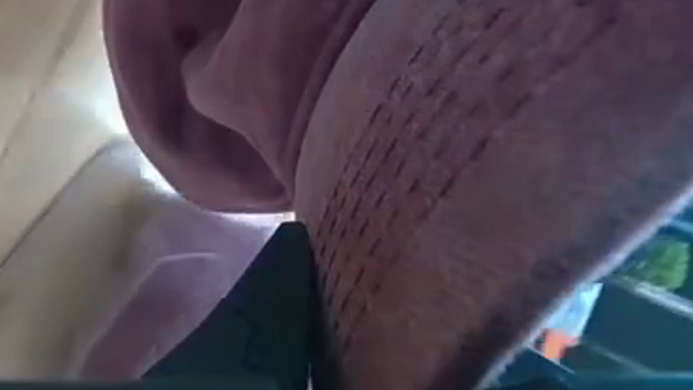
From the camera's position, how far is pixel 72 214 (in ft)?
0.91

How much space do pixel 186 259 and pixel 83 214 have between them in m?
0.06

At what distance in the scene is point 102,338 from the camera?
1.035 feet

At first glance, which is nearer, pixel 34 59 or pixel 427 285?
pixel 427 285

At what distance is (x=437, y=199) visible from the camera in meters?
0.07

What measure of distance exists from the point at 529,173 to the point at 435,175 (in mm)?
12

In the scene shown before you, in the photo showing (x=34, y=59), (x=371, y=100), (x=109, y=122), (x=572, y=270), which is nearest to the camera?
(x=572, y=270)

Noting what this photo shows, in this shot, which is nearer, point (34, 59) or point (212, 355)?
point (212, 355)

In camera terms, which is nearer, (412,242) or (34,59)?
(412,242)

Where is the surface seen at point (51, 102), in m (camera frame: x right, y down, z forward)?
(-0.125, -0.039, 0.242)

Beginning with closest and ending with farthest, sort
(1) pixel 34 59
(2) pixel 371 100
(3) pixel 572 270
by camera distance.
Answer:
1. (3) pixel 572 270
2. (2) pixel 371 100
3. (1) pixel 34 59

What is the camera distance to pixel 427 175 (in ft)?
0.24

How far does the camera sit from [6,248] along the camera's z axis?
9.88 inches

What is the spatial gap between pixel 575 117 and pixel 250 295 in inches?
1.66

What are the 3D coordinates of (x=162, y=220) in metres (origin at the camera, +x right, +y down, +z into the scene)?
(-0.101, 0.014, 0.325)

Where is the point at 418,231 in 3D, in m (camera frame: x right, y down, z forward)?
(0.008, 0.004, 0.074)

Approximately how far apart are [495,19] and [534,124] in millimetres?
15

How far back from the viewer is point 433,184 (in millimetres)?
74

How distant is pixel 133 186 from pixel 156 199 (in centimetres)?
2.0

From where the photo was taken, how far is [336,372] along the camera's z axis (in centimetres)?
8.1

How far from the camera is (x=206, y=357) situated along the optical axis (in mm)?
61

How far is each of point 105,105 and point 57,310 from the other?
10.7 cm

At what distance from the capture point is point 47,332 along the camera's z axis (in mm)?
294
